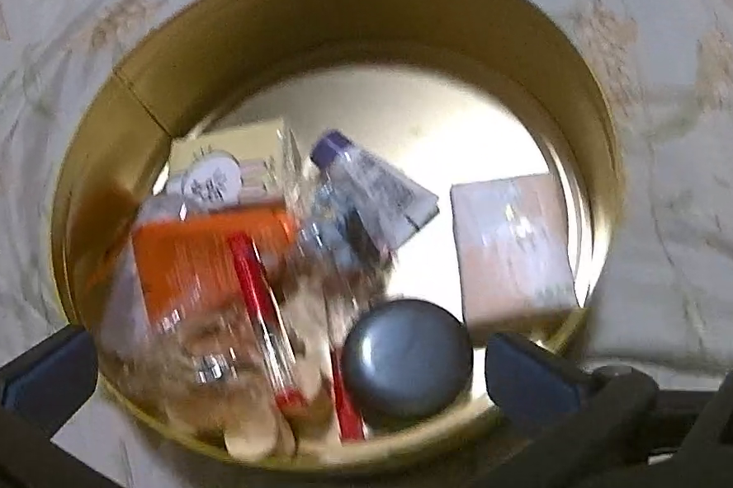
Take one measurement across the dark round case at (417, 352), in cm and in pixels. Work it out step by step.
Real span ≈ 6.0 cm
Endpoints: (346, 393), (464, 326)
Span in the image = √((464 - 346)² + (393 - 326)²) = 136 px
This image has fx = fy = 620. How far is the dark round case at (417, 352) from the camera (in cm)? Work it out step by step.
Distance from the camera = focal length × real span / span in the image = 620 × 6.0 / 136 = 27.4 cm
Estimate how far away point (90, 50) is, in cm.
45.0
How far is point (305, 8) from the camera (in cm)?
35.8
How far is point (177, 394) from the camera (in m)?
0.24
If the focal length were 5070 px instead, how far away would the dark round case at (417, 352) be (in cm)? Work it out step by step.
Distance from the camera = focal length × real span / span in the image = 5070 × 6.0 / 136 = 223.7 cm
